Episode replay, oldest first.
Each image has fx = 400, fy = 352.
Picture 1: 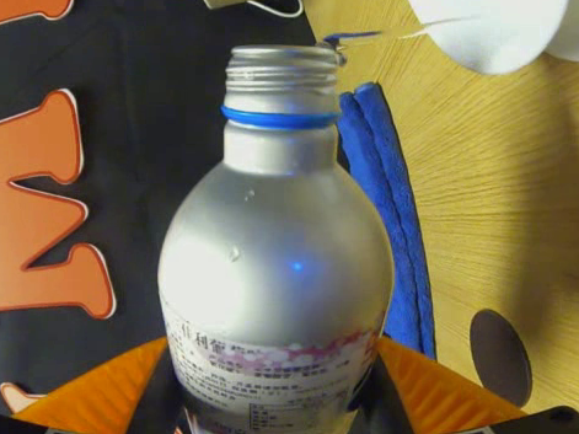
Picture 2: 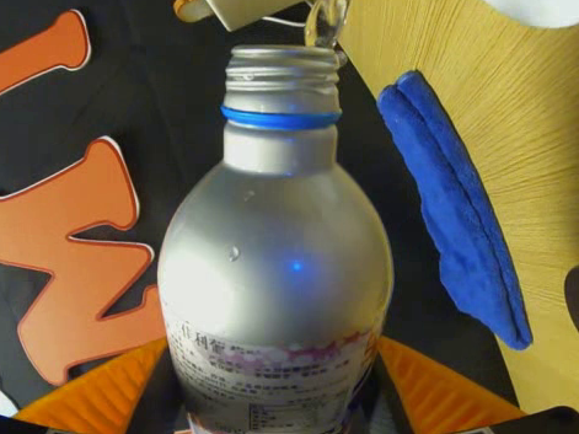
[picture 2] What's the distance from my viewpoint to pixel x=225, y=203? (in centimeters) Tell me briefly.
Estimated at 9 centimetres.
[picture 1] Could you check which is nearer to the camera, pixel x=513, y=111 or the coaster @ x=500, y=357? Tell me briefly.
Pixel x=513, y=111.
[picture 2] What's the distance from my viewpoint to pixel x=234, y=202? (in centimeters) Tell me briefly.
8 centimetres, roughly.
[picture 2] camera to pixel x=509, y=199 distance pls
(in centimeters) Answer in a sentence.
The depth is 29 centimetres.
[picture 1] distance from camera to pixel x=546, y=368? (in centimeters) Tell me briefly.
About 18 centimetres from the camera.
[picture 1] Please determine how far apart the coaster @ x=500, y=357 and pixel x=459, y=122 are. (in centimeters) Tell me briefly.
roughly 19 centimetres
